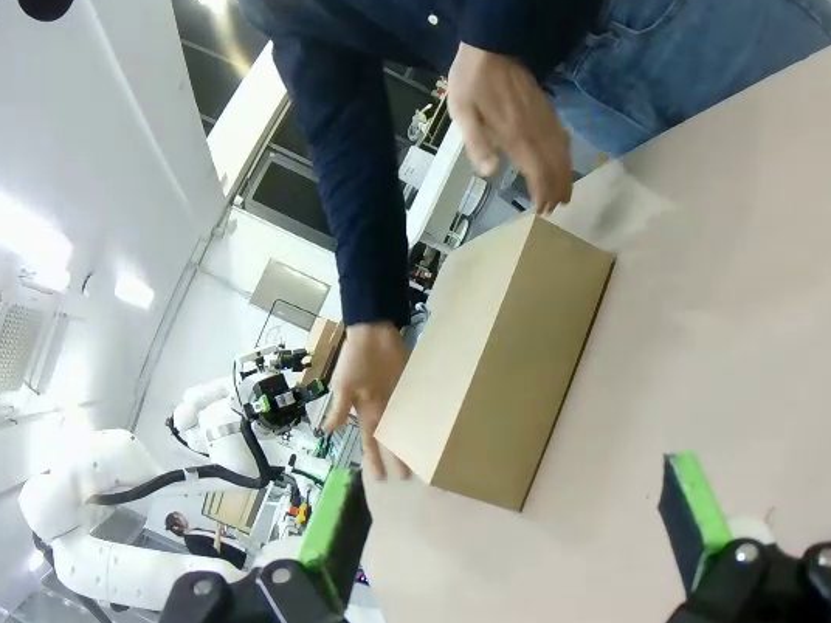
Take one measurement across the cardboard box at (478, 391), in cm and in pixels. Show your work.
Physical span ≈ 23.7 cm
Opposite edges: (442, 486), (545, 222)
Span in pixels = √((545 - 442)² + (486 - 222)²) = 283 px
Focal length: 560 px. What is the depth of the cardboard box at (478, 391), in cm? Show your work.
Distance from the camera = focal length × physical span / span in pixels = 560 × 23.7 / 283 = 46.9 cm
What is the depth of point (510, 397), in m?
0.454
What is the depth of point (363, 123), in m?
0.682
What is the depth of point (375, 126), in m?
0.692
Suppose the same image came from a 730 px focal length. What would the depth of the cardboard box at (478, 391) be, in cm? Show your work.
Distance from the camera = focal length × physical span / span in pixels = 730 × 23.7 / 283 = 61.1 cm
